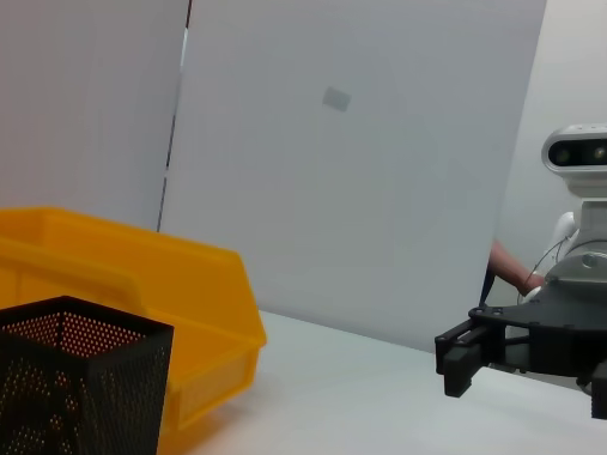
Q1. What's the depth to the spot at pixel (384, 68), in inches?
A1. 32.4 in

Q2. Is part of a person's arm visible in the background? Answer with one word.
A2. Yes

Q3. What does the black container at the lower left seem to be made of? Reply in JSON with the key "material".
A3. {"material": "metal mesh"}

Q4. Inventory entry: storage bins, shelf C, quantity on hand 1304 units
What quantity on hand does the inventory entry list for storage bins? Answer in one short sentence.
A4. The entry lists 1304 units on hand.

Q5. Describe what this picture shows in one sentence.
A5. A yellow bin and a black holder stand on the left of a white surface, with a dark gripper and a white device on the right and pale panels behind.

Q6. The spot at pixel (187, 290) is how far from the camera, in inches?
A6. 21.8 in

